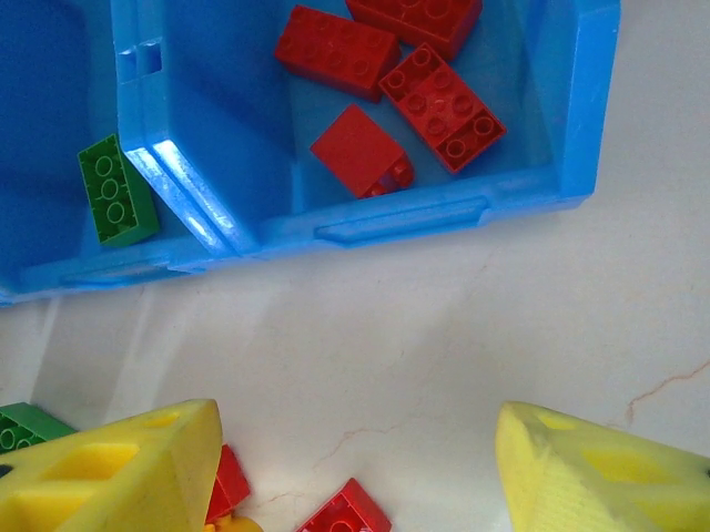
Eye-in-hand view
- If the goal is to get the green brick located at [117, 188] nearer the photo's vertical midline, should I tap its left or right side?
- Left.
- Which side of centre, right or left, is the only one the part of the translucent blue three-compartment plastic tray located at [577, 111] is absent from?
- Left.
